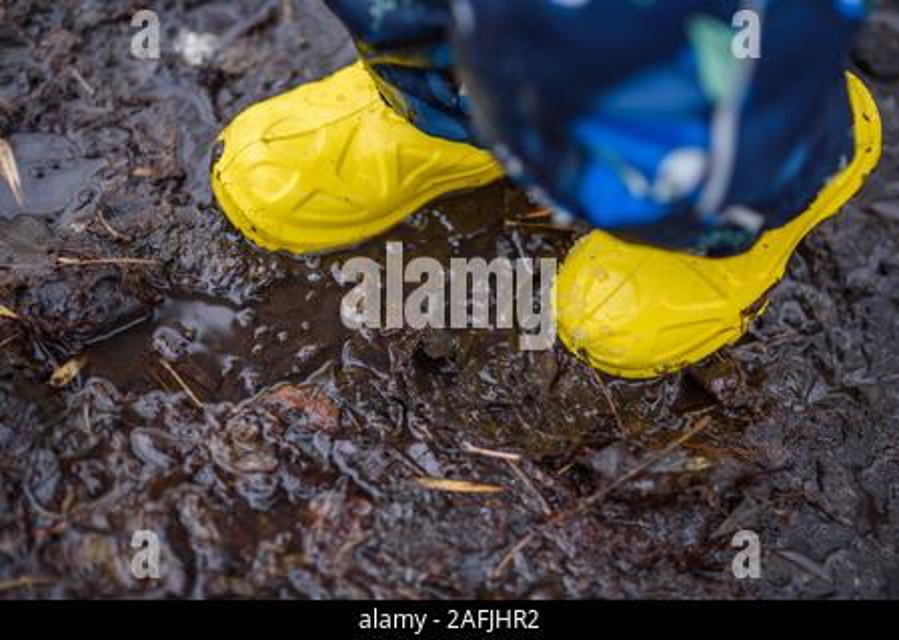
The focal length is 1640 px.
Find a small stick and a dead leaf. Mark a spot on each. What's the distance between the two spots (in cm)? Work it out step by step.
Small stick: at (605, 491), depth ≈ 74.6 cm
Dead leaf: at (459, 487), depth ≈ 75.3 cm
Offset across the image ≈ 6.6 cm
Depth offset = 75.3 − 74.6 = 0.7 cm
Straight-line distance = √(offset across the image² + depth offset²) = √(6.6² + 0.7²) = 6.6 cm
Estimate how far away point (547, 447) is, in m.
0.765
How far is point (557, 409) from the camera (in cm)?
77.9
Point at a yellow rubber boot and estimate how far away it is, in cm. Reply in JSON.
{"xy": [687, 289], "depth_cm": 75.7}
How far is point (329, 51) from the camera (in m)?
0.887
